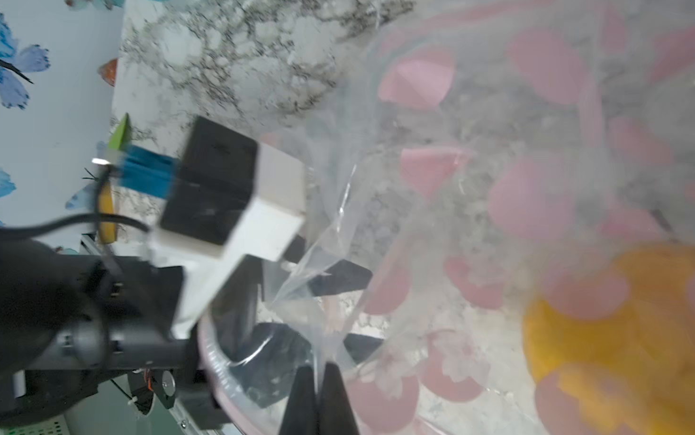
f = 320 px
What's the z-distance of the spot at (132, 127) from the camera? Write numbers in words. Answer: Forty-seven centimetres
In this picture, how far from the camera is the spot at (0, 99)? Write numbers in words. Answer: Forty-four centimetres
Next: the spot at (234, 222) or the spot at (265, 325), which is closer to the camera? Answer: The spot at (234, 222)
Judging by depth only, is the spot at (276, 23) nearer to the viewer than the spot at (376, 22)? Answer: No
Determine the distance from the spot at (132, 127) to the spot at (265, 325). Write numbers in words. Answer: Forty-nine centimetres
